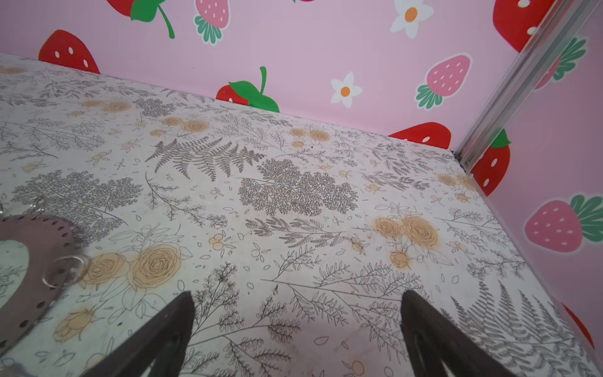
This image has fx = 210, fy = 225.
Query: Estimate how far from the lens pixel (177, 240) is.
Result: around 20.4 centimetres
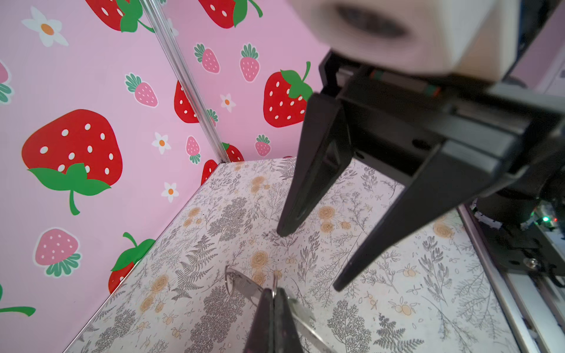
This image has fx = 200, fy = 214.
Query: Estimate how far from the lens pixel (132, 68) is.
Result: around 55.6 centimetres
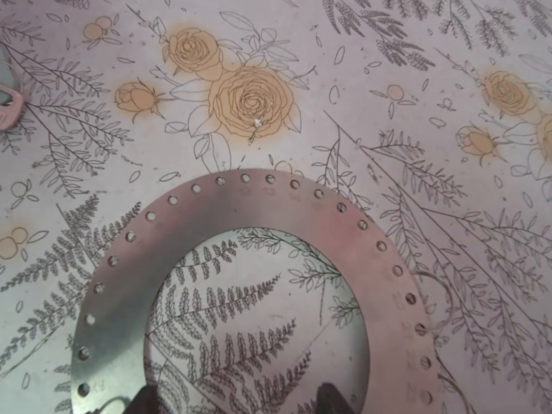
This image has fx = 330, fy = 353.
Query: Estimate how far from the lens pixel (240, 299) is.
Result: around 13.3 centimetres
